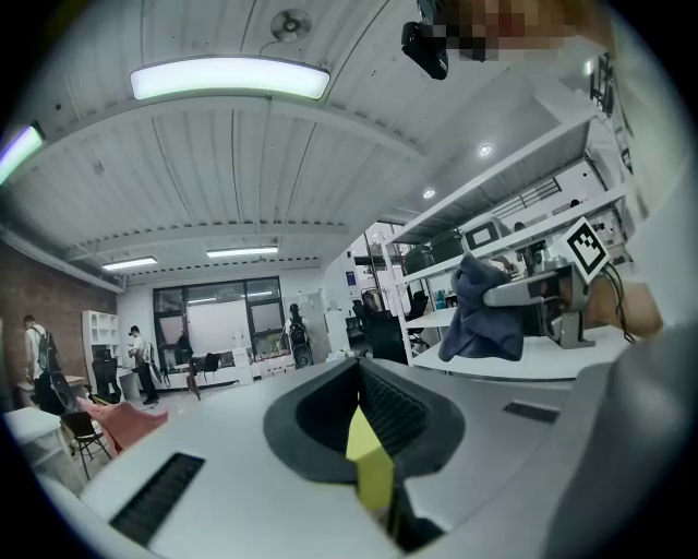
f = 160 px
the depth at the cloth at (480, 312)?
1) 0.19 meters
2) 0.44 meters
3) 0.28 meters
4) 0.67 meters
=> 1
What's the z-distance of the point at (399, 256) from the camera?
1) 12.11 meters
2) 7.20 meters
=> 2
how far away is the point at (304, 190) from the camera in this shot
1) 0.90 meters
2) 2.05 meters
3) 1.36 meters
=> 2
Please tell me the depth of the point at (346, 286) as seen from the camera.
1) 5.16 meters
2) 9.15 meters
3) 16.25 meters
4) 28.84 meters
=> 1
Could you tell me how far apart the cloth at (480, 312) and the point at (279, 293) really are?
1) 9.62 meters
2) 38.83 meters
3) 19.33 meters
4) 4.79 meters
=> 4
Camera distance of the point at (356, 182)?
1) 1.28 meters
2) 2.12 meters
=> 2
